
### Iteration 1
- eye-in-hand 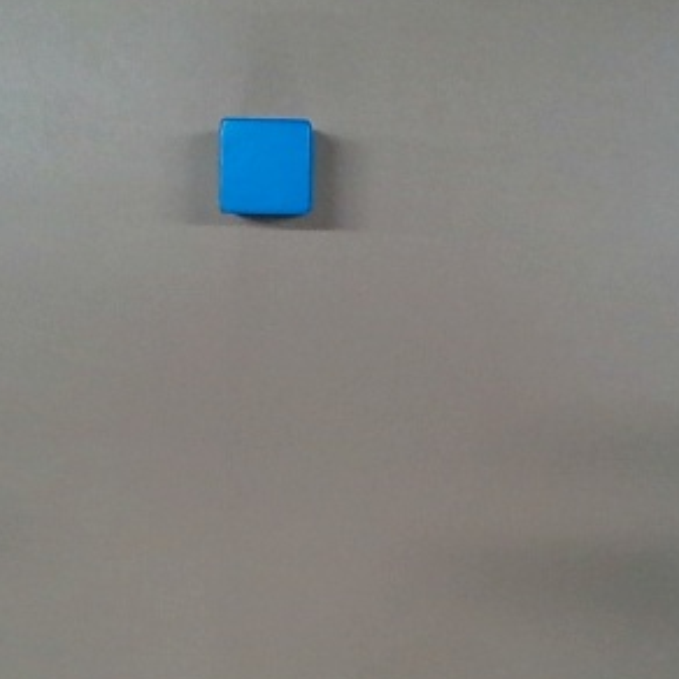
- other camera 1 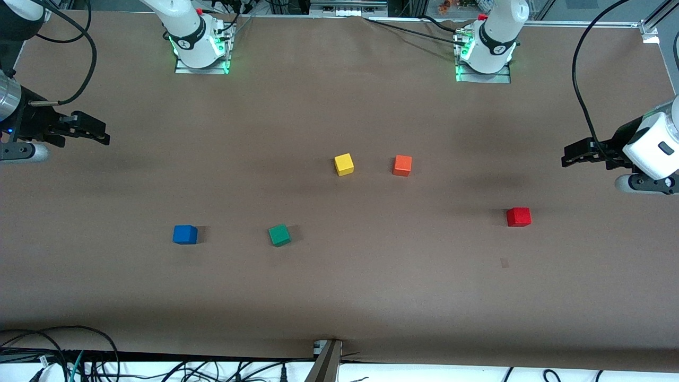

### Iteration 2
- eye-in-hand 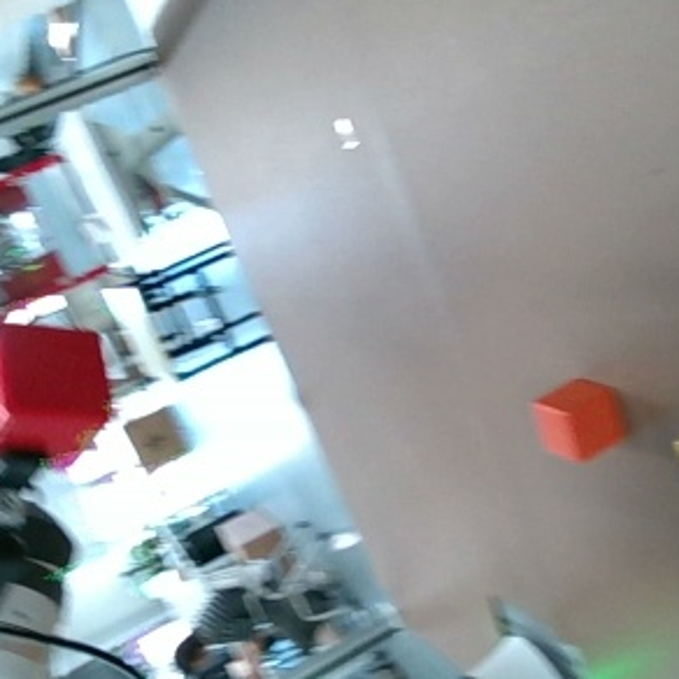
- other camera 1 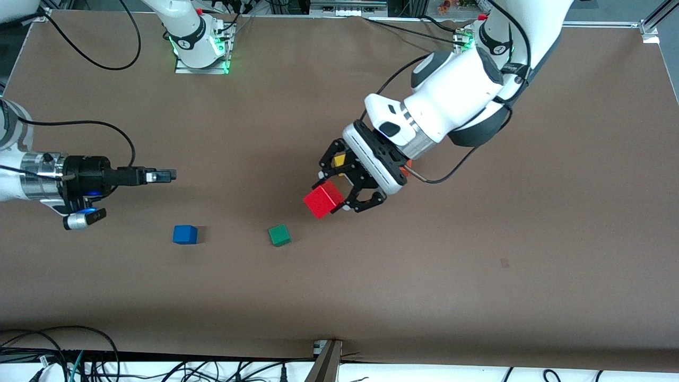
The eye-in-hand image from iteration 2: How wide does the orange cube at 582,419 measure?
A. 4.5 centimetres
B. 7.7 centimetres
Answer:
B. 7.7 centimetres
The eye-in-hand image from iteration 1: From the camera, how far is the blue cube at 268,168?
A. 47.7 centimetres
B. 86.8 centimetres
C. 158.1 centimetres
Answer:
A. 47.7 centimetres
